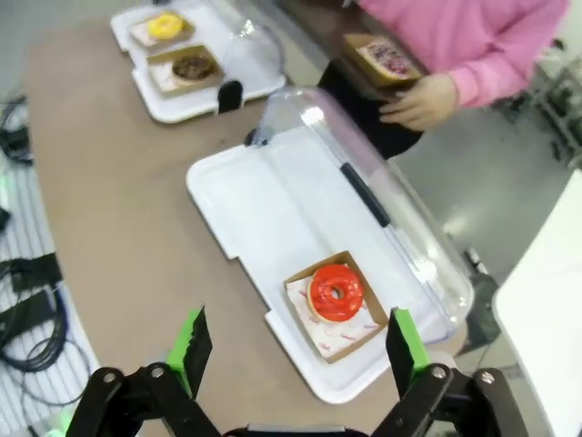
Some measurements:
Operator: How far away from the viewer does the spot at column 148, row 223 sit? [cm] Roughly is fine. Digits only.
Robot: 50
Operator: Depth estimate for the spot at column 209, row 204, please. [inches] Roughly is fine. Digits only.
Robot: 20
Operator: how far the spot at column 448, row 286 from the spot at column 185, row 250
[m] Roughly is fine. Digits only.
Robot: 0.39
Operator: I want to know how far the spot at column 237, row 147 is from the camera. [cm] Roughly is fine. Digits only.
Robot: 58
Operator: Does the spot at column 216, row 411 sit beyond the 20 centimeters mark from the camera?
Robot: yes
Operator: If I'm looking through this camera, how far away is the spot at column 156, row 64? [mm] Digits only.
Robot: 637
